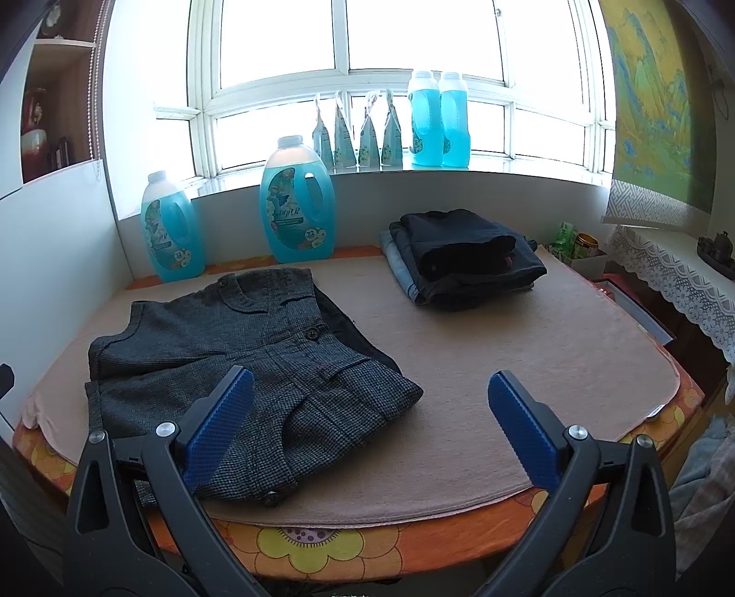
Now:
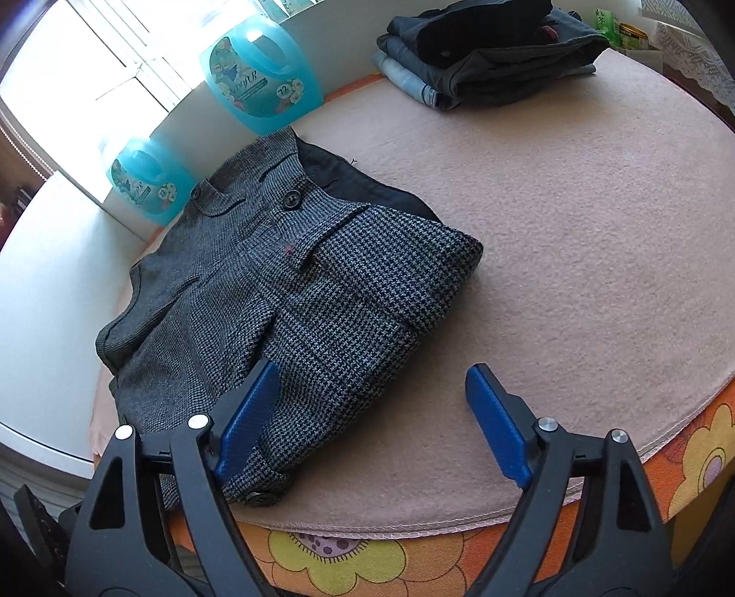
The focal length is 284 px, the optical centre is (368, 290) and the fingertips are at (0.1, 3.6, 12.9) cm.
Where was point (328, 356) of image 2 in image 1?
[341, 423]
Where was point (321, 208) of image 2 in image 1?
[335, 348]
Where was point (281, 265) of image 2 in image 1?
[313, 373]
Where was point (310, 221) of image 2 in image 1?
[329, 354]
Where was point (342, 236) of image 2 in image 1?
[355, 370]
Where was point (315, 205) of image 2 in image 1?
[329, 344]
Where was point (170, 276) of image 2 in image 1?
[191, 337]
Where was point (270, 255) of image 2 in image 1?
[304, 364]
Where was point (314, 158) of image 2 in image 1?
[326, 307]
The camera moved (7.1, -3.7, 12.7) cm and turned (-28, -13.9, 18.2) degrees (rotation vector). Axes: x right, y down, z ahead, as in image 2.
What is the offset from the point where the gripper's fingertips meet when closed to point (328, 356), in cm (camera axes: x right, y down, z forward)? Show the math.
In image 1: (341, 423)
Lens distortion: small
Corrected for the turn = (341, 423) rotated by (28, 13.9, -18.2) degrees = (428, 269)
Shift in x = 428 - 328 = 100 px
Pixels from centre = 428 - 368 = 60 px
Depth = (focal length * move right - pixels from centre * move ahead) / shift = (284 * 7.1 - 60 * 12.7) / 100 = (2016.4 - 762) / 100 = 1254.4 / 100 = 12.5 cm
Right of the camera = (x - centre x) * depth / focal length = (328 - 368) * 12.5 / 284 = -1.8 cm
Down from the camera = (y - centre y) * depth / focal length = (356 - 290) * 12.5 / 284 = 2.9 cm
From the fingertips = (right, down, depth) - fingertips = (-1.8, 2.9, 12.5) - (0.1, 3.6, 12.9) = (-1.9, -0.7, -0.4) cm
Between the fingers? yes
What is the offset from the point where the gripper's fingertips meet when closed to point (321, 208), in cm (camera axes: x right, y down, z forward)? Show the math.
In image 1: (335, 348)
Lens distortion: small
Corrected for the turn = (335, 348) rotated by (28, 13.9, -18.2) degrees = (402, 204)
Shift in x = 402 - 321 = 81 px
Pixels from centre = 402 - 368 = 34 px
Depth = (focal length * move right - pixels from centre * move ahead) / shift = (284 * 7.1 - 34 * 12.7) / 81 = (2016.4 - 431.8) / 81 = 1584.6 / 81 = 19.6 cm
Right of the camera ~ -3.3 cm
Down from the camera ~ -5.8 cm
From the fingertips = (right, down, depth) - fingertips = (-3.3, -5.8, 19.6) - (0.1, 3.6, 12.9) = (-3.4, -9.4, 6.7) cm
Between the fingers? no
